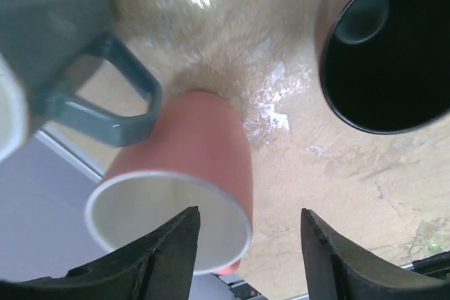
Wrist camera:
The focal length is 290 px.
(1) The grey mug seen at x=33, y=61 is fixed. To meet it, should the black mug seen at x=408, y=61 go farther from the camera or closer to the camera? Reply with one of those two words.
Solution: closer
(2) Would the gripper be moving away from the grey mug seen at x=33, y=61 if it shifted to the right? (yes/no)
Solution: Yes
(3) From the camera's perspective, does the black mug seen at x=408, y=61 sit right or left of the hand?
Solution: right
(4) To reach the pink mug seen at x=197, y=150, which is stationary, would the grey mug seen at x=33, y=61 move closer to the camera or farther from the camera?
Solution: farther
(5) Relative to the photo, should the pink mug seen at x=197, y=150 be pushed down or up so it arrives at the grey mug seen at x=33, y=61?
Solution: up
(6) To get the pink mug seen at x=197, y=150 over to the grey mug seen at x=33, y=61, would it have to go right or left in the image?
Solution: left
